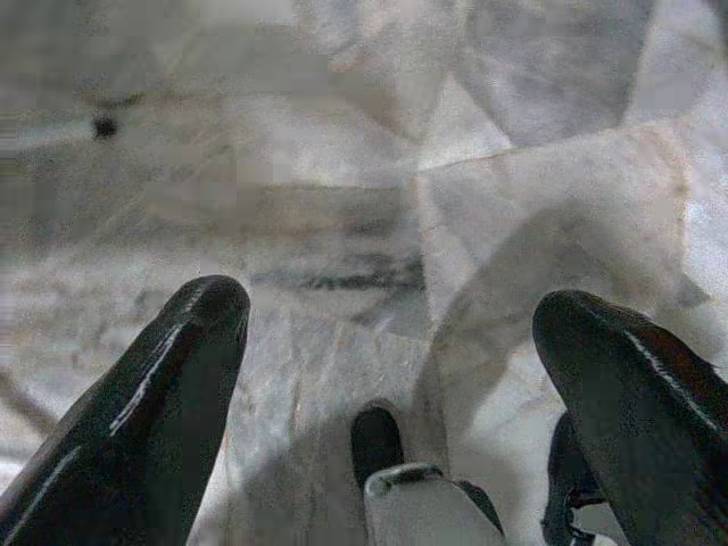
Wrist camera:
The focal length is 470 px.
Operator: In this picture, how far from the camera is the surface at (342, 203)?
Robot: Approx. 70.2 centimeters
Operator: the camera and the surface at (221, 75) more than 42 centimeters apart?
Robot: Yes
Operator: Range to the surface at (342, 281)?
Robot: Approx. 67.6 centimeters
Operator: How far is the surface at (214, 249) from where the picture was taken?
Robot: Approx. 67.1 centimeters
